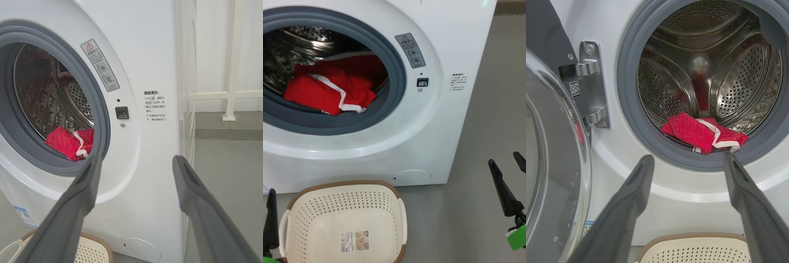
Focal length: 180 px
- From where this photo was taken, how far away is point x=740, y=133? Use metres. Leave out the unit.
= 0.364
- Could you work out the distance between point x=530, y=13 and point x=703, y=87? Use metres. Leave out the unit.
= 0.478
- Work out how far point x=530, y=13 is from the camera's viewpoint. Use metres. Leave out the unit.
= 0.177
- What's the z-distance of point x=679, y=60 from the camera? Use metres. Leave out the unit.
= 0.544
